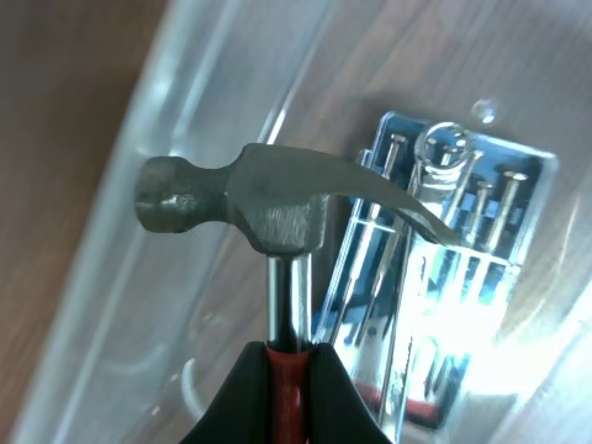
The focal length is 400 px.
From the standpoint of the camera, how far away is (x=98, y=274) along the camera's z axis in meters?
0.20

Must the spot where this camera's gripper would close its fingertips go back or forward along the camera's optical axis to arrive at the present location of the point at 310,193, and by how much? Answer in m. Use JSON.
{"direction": "back", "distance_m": 0.017}

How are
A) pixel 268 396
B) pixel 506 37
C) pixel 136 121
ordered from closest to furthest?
pixel 268 396
pixel 506 37
pixel 136 121

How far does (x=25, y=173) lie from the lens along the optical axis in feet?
0.66

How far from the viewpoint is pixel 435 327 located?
184 mm

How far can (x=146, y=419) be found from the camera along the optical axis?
21.2 centimetres

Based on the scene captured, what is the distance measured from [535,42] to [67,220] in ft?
0.76

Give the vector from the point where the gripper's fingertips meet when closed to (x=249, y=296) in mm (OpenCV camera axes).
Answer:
(-21, 2, 99)

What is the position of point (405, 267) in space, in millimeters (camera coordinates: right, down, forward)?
(48, 20, 176)

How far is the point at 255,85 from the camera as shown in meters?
0.18

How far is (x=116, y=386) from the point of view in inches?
8.30

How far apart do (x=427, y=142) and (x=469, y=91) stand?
0.096ft

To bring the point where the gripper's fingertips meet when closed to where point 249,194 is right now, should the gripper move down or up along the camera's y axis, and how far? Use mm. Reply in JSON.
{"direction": "up", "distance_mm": 39}

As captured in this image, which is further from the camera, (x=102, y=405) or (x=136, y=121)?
(x=102, y=405)

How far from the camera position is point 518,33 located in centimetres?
16.6

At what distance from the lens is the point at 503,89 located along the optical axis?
0.17 meters

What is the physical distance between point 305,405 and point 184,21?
0.17 metres

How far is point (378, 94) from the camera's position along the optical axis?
0.576ft

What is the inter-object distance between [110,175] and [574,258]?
0.716ft

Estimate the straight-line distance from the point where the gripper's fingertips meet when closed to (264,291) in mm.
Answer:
99

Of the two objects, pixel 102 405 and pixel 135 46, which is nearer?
pixel 135 46

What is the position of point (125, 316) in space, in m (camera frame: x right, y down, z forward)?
(-0.088, 0.049, 0.204)

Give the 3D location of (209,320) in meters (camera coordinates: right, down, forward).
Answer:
(-0.043, 0.049, 0.199)

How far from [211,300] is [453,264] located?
0.377 ft

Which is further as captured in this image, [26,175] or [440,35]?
[26,175]

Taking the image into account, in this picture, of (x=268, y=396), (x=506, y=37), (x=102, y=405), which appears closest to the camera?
(x=268, y=396)

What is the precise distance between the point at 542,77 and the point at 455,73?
0.04 metres
